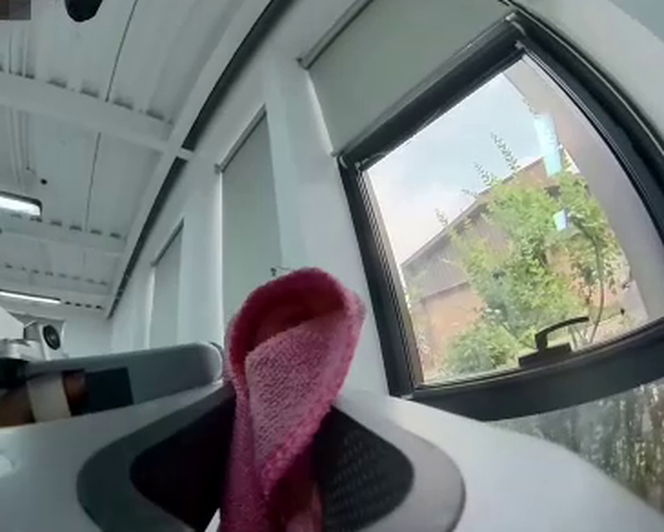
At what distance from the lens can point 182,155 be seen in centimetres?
169.5

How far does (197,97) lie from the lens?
4.335 feet

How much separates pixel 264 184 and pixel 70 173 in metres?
2.028

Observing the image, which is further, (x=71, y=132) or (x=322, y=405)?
(x=71, y=132)

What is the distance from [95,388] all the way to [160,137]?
2.050 m

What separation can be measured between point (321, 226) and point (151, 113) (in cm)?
175.0

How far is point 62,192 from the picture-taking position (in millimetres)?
1814

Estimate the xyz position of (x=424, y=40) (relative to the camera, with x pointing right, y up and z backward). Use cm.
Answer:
(32.3, 70.6, -72.3)

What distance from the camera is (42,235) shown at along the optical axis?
205.6cm

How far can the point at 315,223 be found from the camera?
71.7 centimetres

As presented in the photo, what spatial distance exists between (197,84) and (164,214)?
1378 mm

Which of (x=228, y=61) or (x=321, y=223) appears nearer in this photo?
(x=321, y=223)

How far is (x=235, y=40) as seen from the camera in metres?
1.085

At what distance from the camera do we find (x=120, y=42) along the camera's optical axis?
1.005 metres

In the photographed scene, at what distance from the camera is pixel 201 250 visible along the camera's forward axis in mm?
1439

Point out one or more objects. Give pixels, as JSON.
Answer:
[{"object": "cloth", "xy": [282, 394]}, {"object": "window", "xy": [541, 276]}]

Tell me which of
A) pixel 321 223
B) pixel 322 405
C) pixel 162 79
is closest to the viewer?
pixel 322 405

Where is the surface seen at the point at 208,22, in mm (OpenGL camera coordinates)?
(-630, 1349, -1098)
